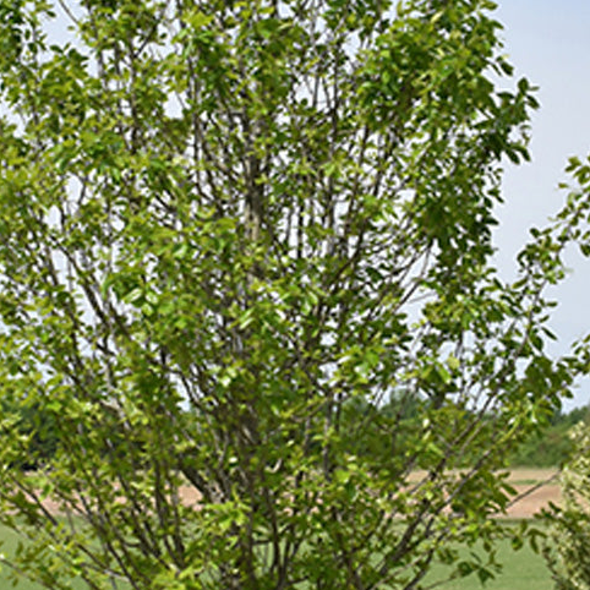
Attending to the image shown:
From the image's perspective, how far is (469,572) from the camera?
664 cm

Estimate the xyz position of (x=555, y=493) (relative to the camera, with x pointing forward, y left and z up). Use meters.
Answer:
(41.67, -8.98, -6.85)

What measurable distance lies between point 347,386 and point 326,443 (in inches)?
12.8

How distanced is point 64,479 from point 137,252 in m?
1.37

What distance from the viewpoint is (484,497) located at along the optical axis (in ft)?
21.6

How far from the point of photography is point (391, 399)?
282 inches

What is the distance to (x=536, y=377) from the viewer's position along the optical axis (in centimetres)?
685

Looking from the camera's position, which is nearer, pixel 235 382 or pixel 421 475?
pixel 235 382

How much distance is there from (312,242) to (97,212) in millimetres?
1237

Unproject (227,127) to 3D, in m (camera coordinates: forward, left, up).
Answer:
(7.03, 0.40, 0.99)

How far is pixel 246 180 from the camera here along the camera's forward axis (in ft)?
23.1

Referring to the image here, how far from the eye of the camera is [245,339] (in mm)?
6445

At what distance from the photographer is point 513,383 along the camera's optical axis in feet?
22.6

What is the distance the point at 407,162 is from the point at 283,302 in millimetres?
1203

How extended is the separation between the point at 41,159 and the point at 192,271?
1.47 m

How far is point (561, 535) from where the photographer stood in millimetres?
8860

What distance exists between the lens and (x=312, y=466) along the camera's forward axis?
682cm

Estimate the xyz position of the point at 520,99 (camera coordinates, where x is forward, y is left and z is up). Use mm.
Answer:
(7038, -1334, 1155)

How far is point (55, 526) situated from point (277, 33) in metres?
3.01

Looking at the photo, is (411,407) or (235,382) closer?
(235,382)
